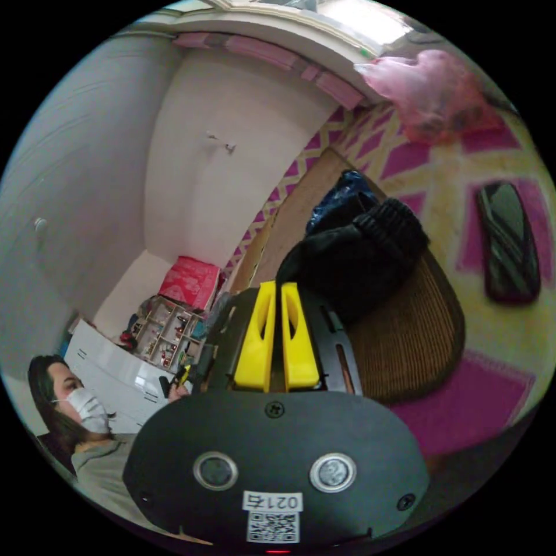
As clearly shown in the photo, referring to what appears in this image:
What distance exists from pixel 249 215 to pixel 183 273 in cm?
232.3

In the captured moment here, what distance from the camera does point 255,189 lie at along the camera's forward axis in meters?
2.464

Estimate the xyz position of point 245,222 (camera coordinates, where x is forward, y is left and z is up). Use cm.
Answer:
(299.9, 61.9, 103.1)

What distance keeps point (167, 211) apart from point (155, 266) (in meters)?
1.887

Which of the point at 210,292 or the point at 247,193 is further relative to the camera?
the point at 210,292

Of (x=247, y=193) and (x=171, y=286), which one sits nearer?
(x=247, y=193)

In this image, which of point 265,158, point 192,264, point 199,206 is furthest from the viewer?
point 192,264

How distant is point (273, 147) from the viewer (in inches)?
75.48

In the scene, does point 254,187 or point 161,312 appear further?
point 161,312

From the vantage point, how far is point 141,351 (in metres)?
2.949

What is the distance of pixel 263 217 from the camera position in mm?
2832

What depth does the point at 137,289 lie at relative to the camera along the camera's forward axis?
3491mm

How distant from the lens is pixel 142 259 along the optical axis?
3.906 meters

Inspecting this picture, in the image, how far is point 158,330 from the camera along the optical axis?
3416 mm

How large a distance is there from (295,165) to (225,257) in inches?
100.56

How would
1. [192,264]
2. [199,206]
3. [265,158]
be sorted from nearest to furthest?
[265,158] < [199,206] < [192,264]

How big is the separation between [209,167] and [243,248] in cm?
174.4

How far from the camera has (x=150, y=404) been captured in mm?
2017

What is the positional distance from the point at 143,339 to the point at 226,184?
3.947 m

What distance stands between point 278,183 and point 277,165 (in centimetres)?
29.2

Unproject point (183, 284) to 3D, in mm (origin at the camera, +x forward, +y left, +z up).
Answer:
(3728, 2318, -148)

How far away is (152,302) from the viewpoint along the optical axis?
358.7cm

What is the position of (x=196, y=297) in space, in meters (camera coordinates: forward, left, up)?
(3.701, 1.965, -0.453)
